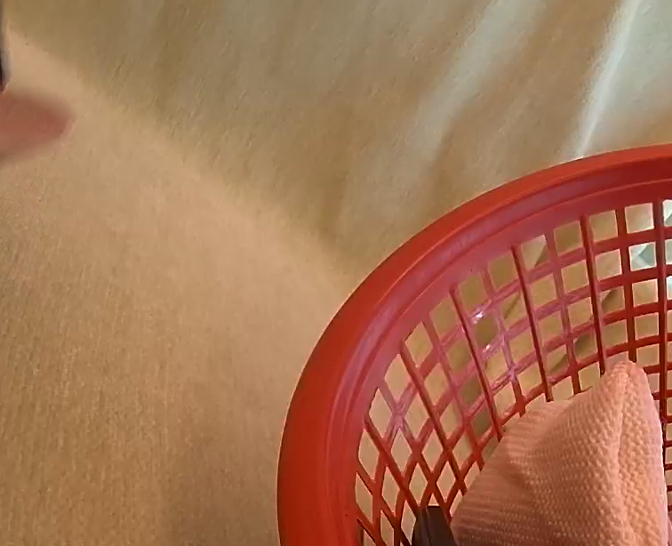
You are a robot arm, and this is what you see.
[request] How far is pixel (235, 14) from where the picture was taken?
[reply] 359 mm
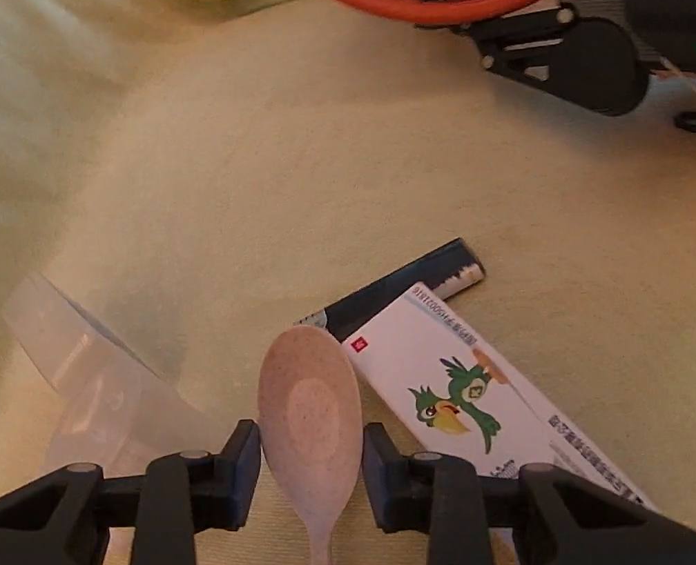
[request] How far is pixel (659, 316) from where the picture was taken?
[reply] 175 mm
